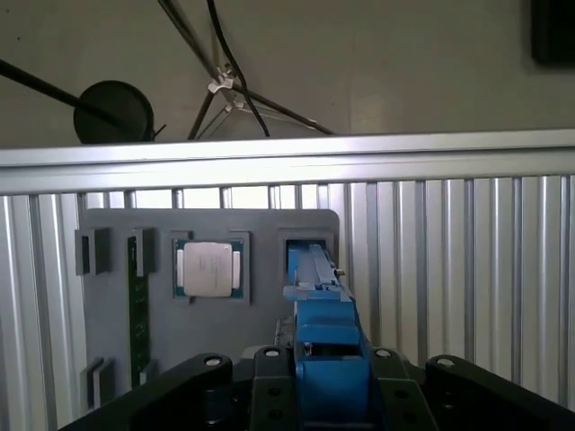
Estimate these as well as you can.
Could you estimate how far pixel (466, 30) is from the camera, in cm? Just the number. 108.4
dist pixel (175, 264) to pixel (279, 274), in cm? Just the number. 8.3
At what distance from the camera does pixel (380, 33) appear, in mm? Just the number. 1081
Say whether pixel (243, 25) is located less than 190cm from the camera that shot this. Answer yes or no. Yes
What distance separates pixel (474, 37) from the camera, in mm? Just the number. 1083
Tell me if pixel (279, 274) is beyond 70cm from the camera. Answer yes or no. No
